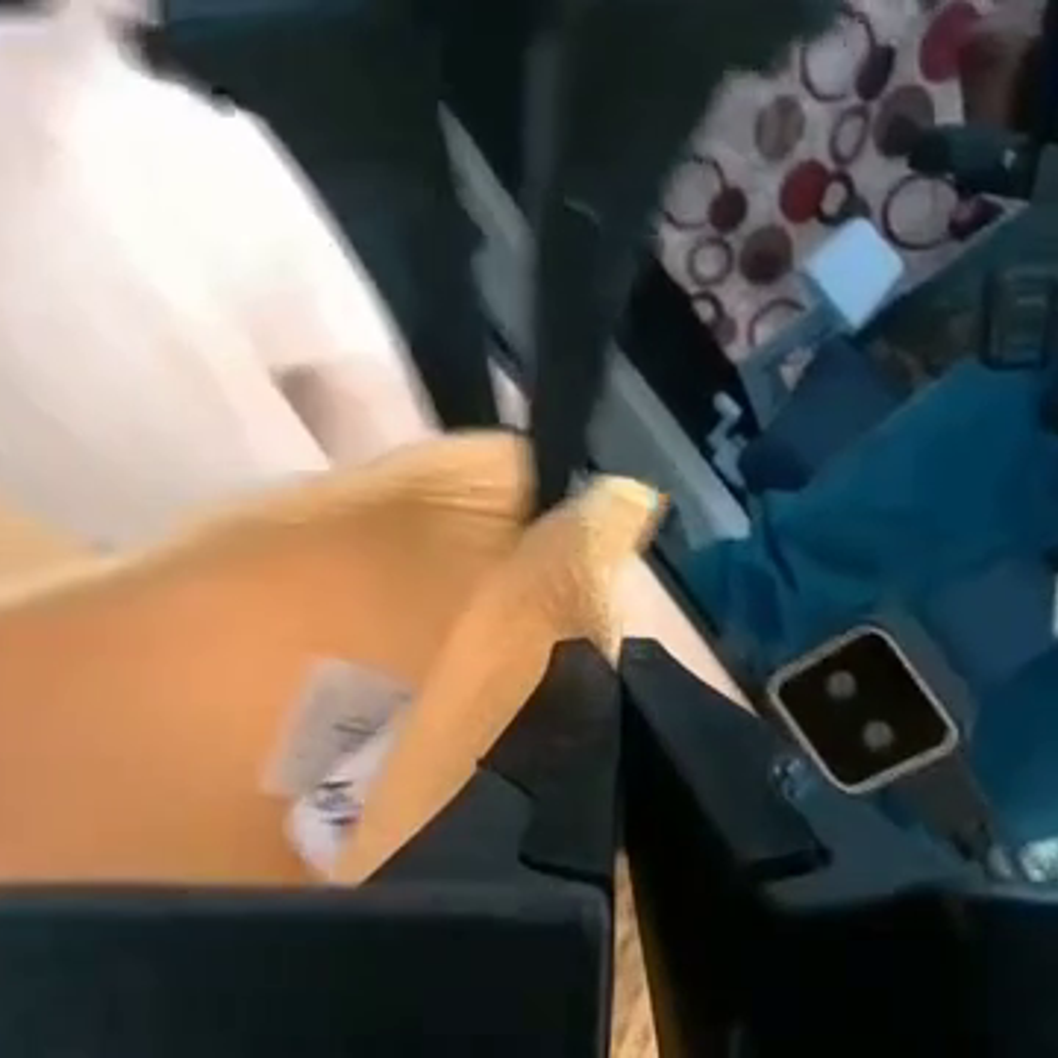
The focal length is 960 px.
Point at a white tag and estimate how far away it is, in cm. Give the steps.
Position in the image: (357, 695)
Edges: (262, 784), (374, 671)
Apparent span = sqrt((374 - 262)^2 + (784 - 671)^2) = 159 px
Actual span ≈ 2.8 cm
Distance from the camera = focal length * actual span / apparent span = 960 * 2.8 / 159 = 16.9 cm
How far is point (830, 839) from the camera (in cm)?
6.3
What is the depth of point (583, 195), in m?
0.110
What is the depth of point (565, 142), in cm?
10.5
